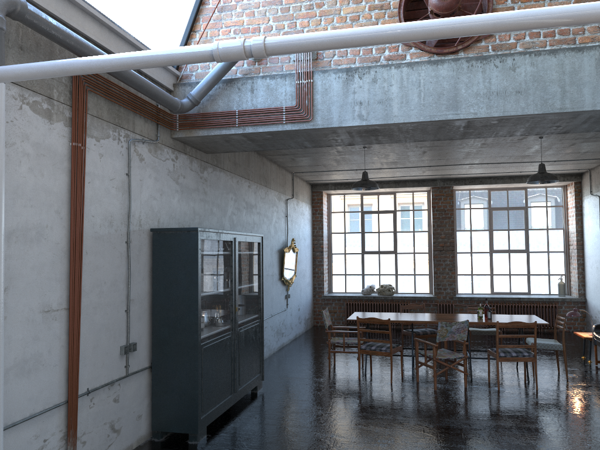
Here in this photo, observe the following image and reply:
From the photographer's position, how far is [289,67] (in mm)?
6128

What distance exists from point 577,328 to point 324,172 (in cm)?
729

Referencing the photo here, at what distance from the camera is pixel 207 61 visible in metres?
2.82

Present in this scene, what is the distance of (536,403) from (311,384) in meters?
3.13

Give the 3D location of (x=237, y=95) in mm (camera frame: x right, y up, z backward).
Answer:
(-746, 1536, -6150)

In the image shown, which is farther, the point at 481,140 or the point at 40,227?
the point at 481,140

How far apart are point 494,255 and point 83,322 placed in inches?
465

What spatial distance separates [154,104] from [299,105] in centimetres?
165

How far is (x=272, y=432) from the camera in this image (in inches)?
230

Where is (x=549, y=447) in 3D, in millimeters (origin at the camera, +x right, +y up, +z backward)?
(2546, -2271, -5307)

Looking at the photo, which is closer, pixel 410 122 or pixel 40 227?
pixel 40 227

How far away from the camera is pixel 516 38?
18.2 ft

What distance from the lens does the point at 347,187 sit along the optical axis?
46.4ft

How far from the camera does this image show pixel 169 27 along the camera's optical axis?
6066mm

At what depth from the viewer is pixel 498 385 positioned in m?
7.51

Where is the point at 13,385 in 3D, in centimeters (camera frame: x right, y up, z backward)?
(-211, -118, -382)

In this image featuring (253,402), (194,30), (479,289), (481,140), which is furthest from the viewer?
(479,289)

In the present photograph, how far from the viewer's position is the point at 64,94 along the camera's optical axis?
4.45 m

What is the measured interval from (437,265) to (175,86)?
929cm

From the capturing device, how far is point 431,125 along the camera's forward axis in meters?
5.82

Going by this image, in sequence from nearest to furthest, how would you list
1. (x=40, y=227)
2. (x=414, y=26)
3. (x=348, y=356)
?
(x=414, y=26), (x=40, y=227), (x=348, y=356)

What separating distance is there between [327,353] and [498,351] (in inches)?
145

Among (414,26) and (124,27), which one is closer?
(414,26)
